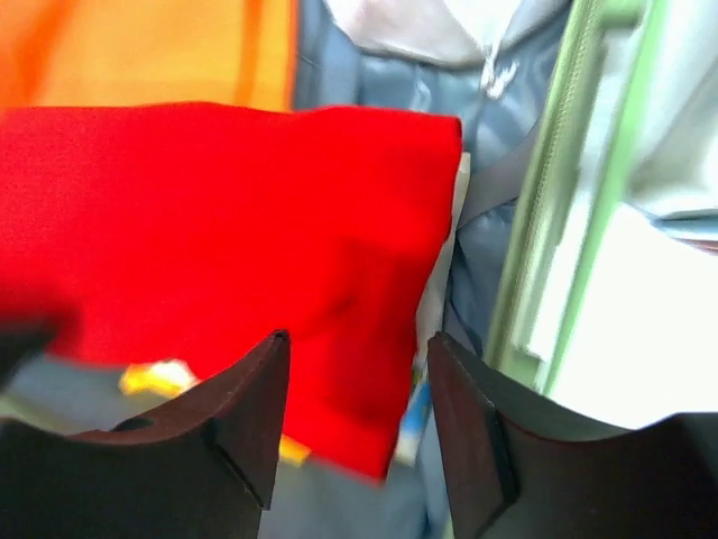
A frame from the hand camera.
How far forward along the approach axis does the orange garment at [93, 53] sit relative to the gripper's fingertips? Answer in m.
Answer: 0.21 m.
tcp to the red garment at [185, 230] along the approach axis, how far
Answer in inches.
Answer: 3 in.
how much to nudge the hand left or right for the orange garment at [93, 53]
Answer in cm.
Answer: Left 17 cm.
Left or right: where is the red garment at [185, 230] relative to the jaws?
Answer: Left.
